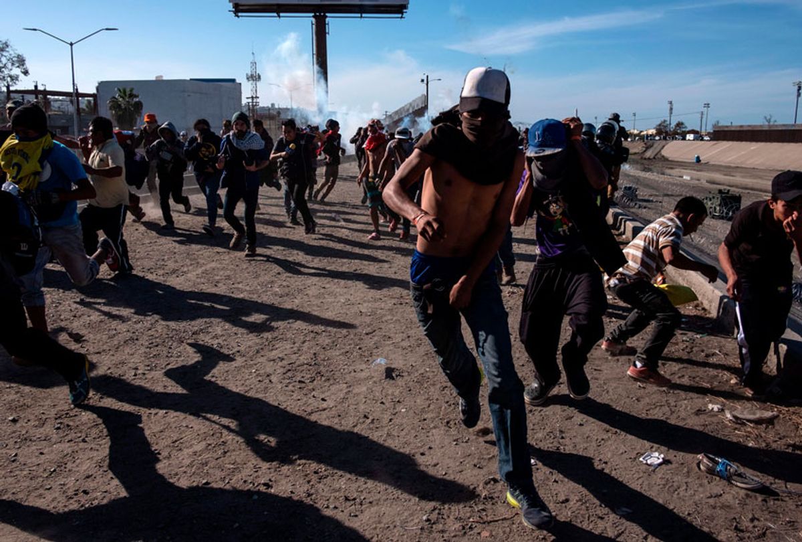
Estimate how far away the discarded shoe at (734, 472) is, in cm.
326.8
